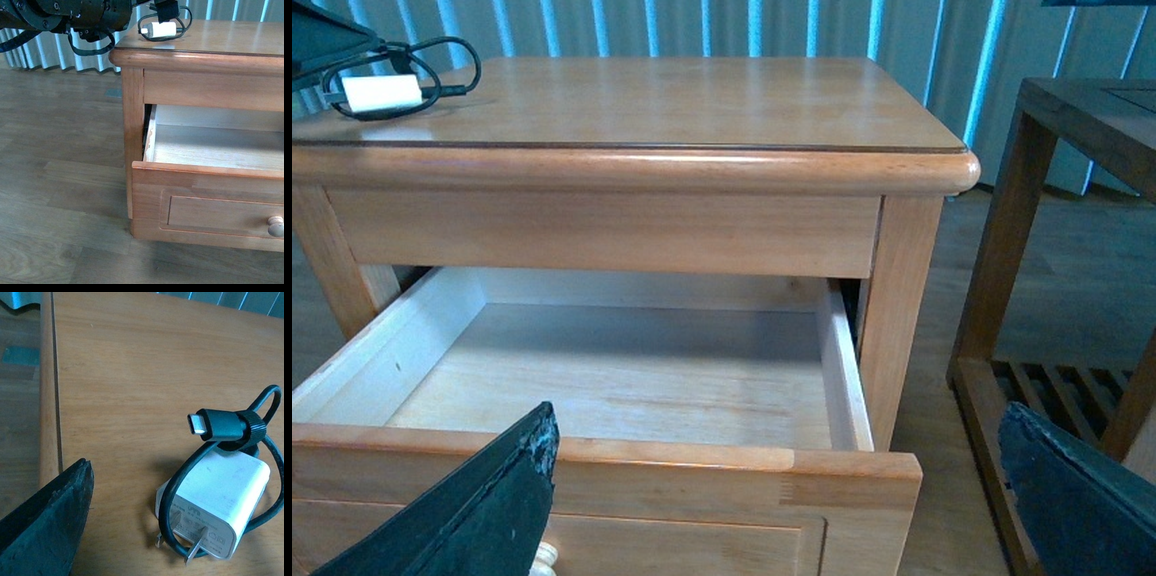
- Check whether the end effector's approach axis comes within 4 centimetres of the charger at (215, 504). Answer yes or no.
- yes
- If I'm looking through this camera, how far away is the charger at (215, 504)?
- 12 centimetres
